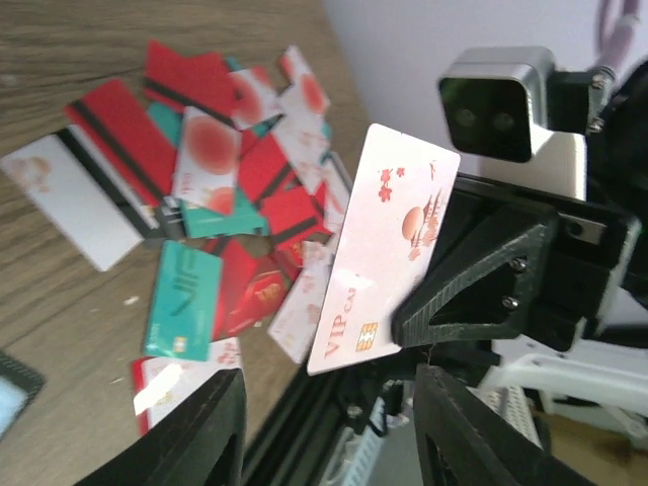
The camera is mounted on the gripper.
After rotating the photo 90 degrees clockwise, is the red card at (108,113) higher or lower than the white VIP card at (406,174)?
=> Higher.
Which half of the photo, right or left, would you crop off to get rid of the red card at (108,113)?
=> Left.
Rebuilding this photo as paper cutout layers, should the white VIP card at (406,174) be placed in front of the teal card at (180,319)?
=> Yes.
Does the teal card at (180,319) miss out on being the more distant of it and the white VIP card at (406,174) from the lens?
=> No.
A person stands opposite the camera, facing it. Is 'reach right from the teal card at (180,319)' the right advice for getting the white VIP card at (406,174)?
=> No.
